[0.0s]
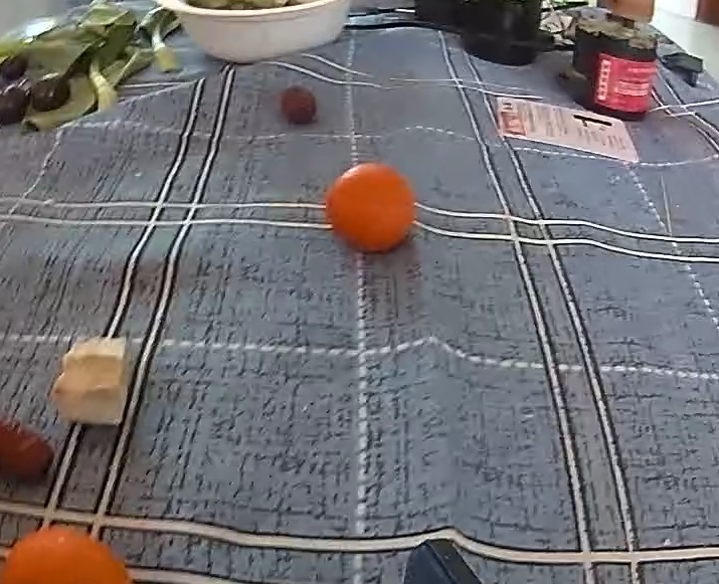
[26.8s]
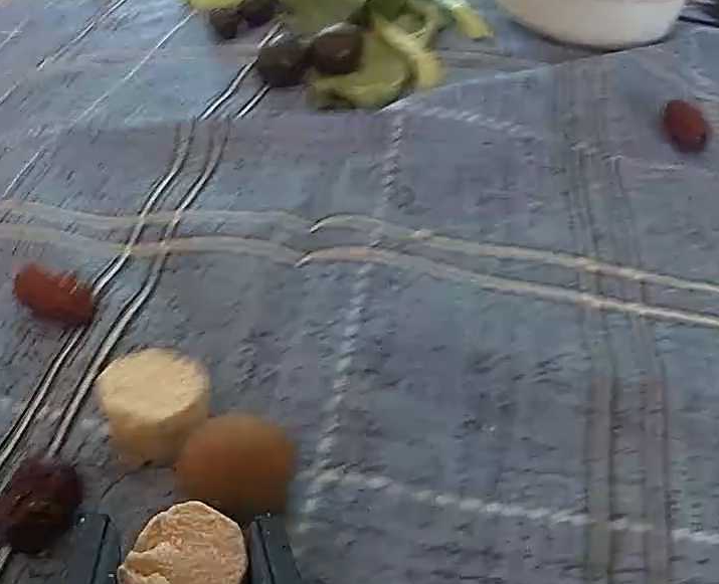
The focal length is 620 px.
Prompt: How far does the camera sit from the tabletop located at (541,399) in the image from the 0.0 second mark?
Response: Depth: 19.3 cm.

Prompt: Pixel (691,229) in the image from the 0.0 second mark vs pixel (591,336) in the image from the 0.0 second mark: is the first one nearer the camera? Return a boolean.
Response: False

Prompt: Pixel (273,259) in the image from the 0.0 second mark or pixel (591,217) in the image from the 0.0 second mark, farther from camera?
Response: Pixel (591,217) in the image from the 0.0 second mark, it's more distant.

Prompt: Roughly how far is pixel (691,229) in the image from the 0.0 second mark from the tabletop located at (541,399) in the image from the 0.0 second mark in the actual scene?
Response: I'd say 14.9 cm.

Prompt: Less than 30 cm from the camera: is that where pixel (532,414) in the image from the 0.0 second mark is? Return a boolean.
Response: True

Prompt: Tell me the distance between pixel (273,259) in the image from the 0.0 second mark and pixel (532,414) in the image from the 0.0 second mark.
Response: Roughly 11.2 cm in a straight line.

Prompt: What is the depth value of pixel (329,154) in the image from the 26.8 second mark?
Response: Close to 22.9 cm.

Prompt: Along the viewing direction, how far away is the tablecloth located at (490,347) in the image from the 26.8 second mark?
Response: Approximately 16.4 cm.

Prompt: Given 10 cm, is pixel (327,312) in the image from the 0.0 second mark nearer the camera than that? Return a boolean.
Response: False

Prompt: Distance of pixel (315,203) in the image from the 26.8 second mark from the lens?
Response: Around 20.8 cm.

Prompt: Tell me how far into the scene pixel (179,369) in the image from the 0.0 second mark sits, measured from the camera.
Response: Roughly 19.3 cm.

